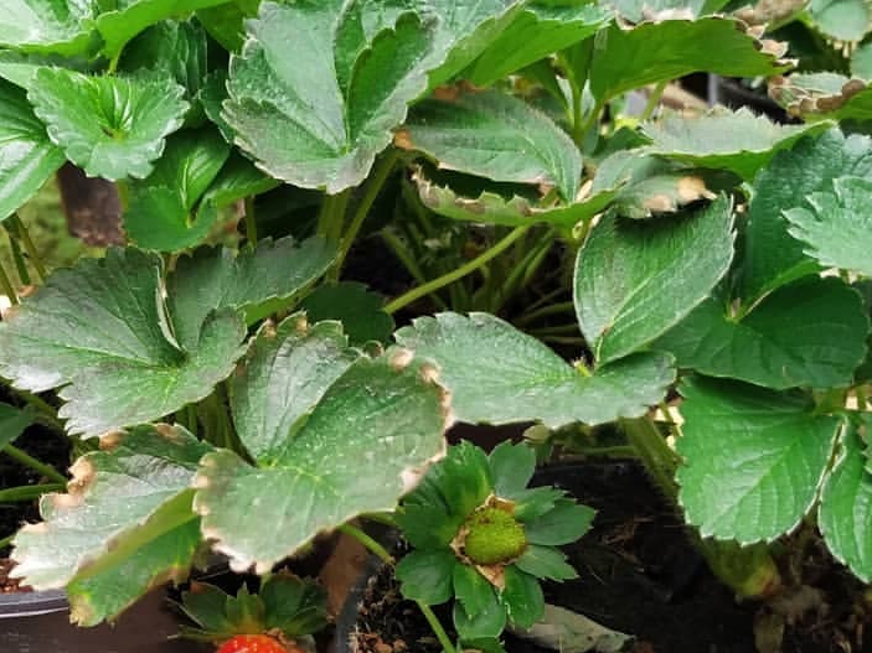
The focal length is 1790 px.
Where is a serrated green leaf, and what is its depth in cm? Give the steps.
Location: (529, 374)
Opposite edges: (397, 340), (656, 402)
Apparent size = √((656 − 397)² + (402 − 340)²) = 266 px
Physical size ≈ 7.9 cm
Distance = focal length × physical size ÷ apparent size = 1790 × 7.9 ÷ 266 = 53.2 cm
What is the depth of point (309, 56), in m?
0.563
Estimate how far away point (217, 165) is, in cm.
58.1
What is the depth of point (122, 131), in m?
0.572
